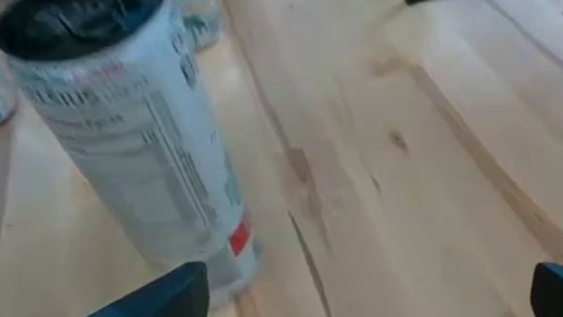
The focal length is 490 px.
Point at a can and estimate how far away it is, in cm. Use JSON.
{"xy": [93, 41], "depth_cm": 14.6}
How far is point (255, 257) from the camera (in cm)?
26.2
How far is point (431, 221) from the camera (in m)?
0.280
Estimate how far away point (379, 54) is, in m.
0.383
